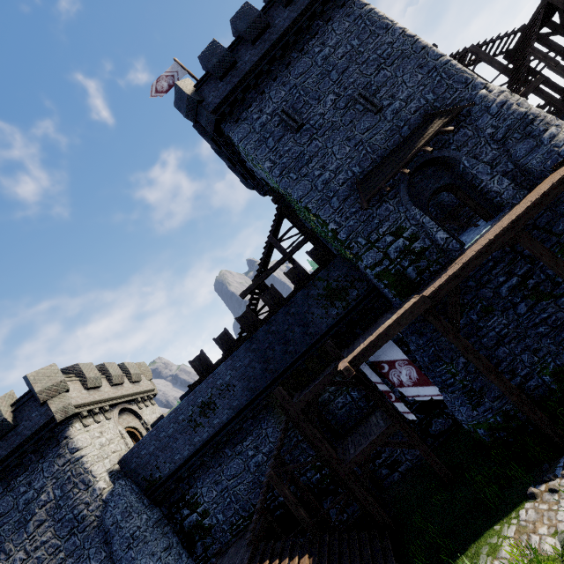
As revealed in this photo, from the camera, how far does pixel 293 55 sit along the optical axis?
15.4 meters

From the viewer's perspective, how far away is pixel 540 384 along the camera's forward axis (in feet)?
34.2

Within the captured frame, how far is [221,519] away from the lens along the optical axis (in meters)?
15.4

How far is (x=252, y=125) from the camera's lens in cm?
1559

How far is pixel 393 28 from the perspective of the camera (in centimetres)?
1416

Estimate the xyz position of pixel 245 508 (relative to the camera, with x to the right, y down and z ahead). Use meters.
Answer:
(-1.98, 12.31, 15.30)

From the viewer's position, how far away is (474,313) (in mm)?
11664

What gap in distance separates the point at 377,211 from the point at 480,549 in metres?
12.4

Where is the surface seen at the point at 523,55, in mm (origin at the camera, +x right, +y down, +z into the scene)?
(13350, -12474, 15562)

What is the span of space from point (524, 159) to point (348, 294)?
9622 millimetres

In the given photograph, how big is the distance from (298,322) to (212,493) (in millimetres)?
10687

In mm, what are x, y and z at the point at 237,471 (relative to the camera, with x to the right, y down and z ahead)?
(-2470, 10538, 15648)

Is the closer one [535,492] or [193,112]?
[535,492]

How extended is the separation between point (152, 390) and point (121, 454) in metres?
7.85

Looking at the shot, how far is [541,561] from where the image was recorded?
5.48m

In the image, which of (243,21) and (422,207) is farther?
(243,21)

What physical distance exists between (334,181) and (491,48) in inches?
582

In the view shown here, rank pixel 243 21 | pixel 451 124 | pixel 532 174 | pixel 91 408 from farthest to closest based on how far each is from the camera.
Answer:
pixel 91 408 → pixel 243 21 → pixel 451 124 → pixel 532 174

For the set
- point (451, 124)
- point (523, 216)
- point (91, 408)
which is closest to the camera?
point (523, 216)

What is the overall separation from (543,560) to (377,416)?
7.72 metres

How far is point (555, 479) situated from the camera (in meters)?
7.96

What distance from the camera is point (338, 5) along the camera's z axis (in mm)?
14883

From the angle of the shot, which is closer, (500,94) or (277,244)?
(500,94)
